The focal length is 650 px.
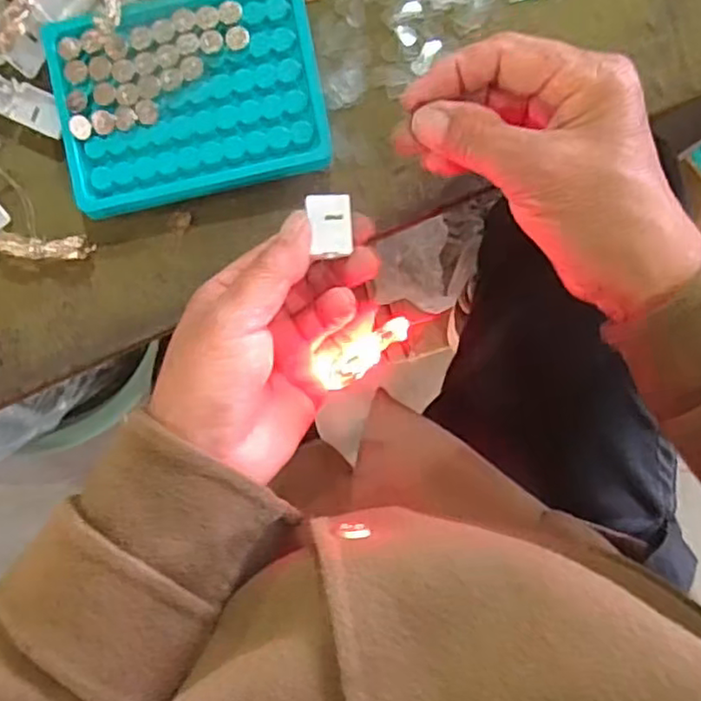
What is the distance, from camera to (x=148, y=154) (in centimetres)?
33.0

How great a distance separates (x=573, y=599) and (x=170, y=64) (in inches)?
11.60

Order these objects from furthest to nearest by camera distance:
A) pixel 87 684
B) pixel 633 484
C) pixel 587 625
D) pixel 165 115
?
pixel 633 484
pixel 165 115
pixel 87 684
pixel 587 625

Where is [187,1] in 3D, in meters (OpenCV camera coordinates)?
(-0.079, -0.169, 0.325)

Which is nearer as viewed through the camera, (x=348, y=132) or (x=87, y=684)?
(x=87, y=684)

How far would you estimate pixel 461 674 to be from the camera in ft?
0.672

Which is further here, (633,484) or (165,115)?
(633,484)

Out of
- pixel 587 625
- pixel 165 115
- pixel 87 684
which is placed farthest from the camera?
pixel 165 115

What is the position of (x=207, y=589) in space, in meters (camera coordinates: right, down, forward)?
(-0.061, 0.102, 0.270)

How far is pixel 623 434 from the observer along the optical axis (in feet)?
1.300

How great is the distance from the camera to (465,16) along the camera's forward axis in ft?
1.112

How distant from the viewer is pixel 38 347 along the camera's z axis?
34.2cm

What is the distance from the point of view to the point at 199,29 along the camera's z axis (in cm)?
32.2

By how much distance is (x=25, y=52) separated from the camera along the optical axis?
1.116 ft

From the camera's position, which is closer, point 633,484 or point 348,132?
point 348,132

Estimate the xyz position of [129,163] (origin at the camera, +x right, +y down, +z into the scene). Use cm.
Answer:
(-11.1, -9.4, 33.0)

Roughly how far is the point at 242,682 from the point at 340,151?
0.253 metres

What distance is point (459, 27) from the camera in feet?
1.113

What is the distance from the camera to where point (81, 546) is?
0.241 m

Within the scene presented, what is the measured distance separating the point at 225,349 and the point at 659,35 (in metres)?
0.268

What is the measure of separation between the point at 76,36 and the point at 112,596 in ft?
0.876

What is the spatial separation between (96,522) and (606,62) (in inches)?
10.35

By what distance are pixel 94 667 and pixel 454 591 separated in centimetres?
13.8
